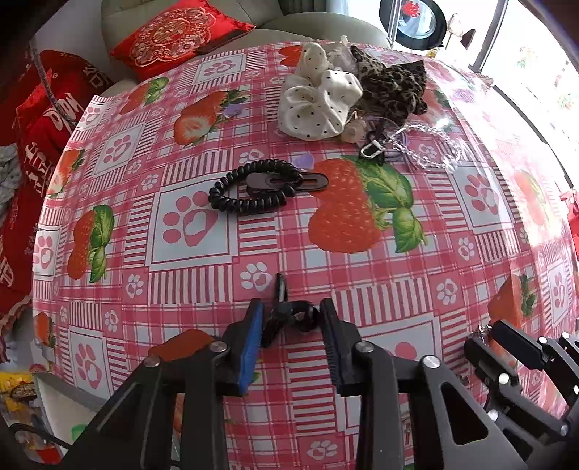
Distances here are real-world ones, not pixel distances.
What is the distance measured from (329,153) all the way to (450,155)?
122mm

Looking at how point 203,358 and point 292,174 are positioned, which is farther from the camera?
point 292,174

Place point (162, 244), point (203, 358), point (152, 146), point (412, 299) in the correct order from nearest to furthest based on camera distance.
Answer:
point (203, 358) → point (412, 299) → point (162, 244) → point (152, 146)

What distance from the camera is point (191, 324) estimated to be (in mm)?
128

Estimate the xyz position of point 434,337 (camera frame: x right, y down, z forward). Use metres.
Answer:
(0.094, 0.060, 0.117)

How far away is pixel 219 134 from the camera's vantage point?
0.18 metres

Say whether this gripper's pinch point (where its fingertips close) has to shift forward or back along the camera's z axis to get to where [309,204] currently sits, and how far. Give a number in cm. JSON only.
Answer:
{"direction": "forward", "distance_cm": 1.9}

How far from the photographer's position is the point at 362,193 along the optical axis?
0.15m

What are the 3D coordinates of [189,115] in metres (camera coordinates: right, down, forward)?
(-0.111, -0.143, 0.193)

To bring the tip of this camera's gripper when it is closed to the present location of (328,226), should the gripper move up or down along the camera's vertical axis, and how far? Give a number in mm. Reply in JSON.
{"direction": "up", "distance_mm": 48}

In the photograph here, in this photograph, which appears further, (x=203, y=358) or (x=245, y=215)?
(x=245, y=215)

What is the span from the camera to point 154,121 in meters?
0.20

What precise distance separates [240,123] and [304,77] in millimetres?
73

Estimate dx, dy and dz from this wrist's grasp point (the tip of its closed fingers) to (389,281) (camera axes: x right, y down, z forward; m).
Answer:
(0.062, -0.013, 0.000)

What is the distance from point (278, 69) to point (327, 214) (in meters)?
0.21

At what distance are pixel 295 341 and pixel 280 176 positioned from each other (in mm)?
107

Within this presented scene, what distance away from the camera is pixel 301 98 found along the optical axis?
0.495 ft

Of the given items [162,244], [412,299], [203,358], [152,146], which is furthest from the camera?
[152,146]

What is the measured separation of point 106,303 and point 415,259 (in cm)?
24.1

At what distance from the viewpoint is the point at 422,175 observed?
15.4cm

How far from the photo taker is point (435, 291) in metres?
0.13

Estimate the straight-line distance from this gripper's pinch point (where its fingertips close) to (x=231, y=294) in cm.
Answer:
3.8

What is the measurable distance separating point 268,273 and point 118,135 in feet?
0.92

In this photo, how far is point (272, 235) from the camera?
0.14 meters

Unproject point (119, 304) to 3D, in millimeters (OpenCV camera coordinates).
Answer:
(-136, 46, 134)

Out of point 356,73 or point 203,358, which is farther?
point 356,73

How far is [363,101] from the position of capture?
0.550 ft
